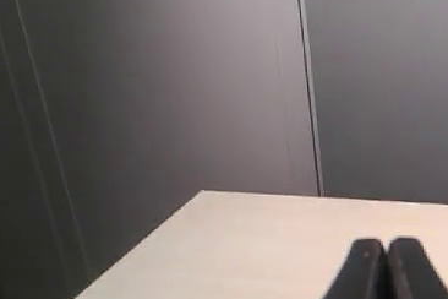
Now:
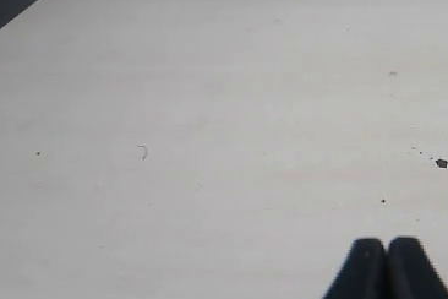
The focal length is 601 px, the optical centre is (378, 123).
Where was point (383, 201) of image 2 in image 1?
out of view
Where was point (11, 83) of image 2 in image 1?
[156, 292]
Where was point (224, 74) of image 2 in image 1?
out of view
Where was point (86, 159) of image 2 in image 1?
out of view
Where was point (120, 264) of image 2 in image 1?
out of view
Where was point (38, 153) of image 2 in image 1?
out of view
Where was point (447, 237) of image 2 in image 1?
out of view
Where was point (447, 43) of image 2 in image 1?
out of view
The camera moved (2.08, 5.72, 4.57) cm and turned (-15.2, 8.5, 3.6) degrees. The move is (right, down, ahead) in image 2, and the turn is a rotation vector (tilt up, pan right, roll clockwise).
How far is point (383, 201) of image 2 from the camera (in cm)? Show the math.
In image 1: out of view, so can't triangulate
Depth ≈ 38.1 cm
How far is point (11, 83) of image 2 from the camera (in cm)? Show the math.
In image 1: (156, 292)
Lens distortion: too large to triangulate
Depth ≈ 51.0 cm
